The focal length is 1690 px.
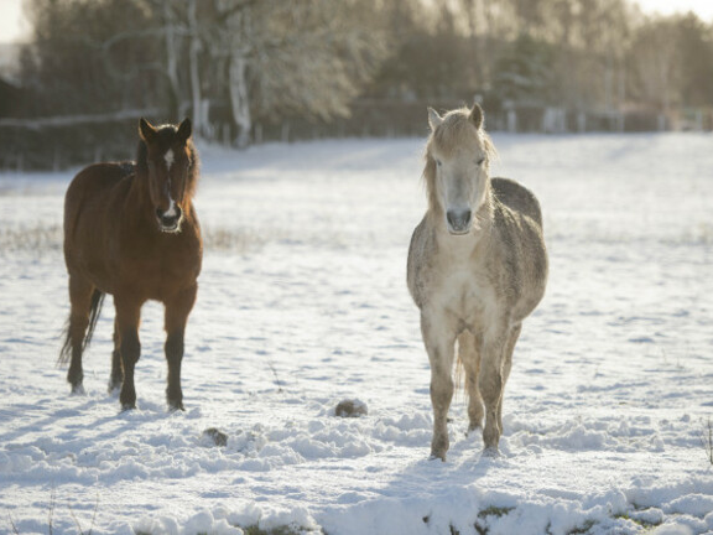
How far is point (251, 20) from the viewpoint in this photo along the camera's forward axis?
252 feet

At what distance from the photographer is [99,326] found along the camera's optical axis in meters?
18.9

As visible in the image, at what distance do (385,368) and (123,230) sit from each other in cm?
395

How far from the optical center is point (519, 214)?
39.1ft

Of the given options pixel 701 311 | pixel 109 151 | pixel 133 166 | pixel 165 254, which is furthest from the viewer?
pixel 109 151

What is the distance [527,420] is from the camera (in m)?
11.9

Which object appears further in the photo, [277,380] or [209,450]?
[277,380]

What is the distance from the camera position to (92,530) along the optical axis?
787 centimetres

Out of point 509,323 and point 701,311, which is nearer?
point 509,323

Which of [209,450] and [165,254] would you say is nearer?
[209,450]

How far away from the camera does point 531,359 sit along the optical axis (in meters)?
16.4

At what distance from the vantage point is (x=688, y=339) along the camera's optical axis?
17855mm

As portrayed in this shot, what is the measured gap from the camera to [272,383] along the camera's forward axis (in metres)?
14.4

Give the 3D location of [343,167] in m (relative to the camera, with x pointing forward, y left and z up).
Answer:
(71.57, 0.55, 4.22)

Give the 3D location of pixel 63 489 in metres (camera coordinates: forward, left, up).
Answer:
(8.91, 1.54, -1.17)

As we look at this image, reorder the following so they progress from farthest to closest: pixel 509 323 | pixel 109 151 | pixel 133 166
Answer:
pixel 109 151 > pixel 133 166 > pixel 509 323

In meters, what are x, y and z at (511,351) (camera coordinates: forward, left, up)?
(11.86, -1.09, -0.59)

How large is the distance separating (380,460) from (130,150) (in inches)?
2493

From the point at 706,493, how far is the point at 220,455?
2.86 meters

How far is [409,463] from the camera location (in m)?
9.97

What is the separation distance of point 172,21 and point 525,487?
61884mm

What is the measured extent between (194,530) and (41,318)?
36.4 ft

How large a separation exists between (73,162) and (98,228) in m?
58.4
